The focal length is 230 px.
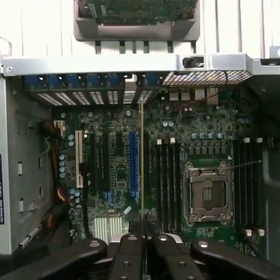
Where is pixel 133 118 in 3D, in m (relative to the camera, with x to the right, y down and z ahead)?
(-0.011, -0.034, 0.358)

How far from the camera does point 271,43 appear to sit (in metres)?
0.40

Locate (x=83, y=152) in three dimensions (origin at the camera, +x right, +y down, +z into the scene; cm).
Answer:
(-8.7, 1.8, 34.8)

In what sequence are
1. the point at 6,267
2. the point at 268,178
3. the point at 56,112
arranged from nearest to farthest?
the point at 6,267, the point at 56,112, the point at 268,178

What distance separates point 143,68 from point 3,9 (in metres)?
0.31

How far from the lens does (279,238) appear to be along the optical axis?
13.49 inches

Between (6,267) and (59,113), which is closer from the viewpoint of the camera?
(6,267)

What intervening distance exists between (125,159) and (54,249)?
0.520 ft

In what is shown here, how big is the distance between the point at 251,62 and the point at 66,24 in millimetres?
290

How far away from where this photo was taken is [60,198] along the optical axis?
31.1 cm

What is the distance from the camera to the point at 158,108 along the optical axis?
1.187 ft

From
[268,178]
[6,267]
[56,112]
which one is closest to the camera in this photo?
[6,267]

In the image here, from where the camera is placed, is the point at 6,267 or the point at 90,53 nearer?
the point at 6,267

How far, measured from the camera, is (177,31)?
37.2cm

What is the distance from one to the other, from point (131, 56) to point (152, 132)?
0.549ft

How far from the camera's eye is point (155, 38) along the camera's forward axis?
0.38 metres

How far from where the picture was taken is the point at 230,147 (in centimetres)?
37.1

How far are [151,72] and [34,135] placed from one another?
6.36 inches

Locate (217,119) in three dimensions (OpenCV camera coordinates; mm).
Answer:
(122, -32, 370)

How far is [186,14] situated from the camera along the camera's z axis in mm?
335

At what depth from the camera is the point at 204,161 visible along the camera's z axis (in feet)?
1.20

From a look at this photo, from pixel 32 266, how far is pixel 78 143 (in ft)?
0.87

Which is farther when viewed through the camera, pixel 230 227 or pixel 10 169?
pixel 230 227
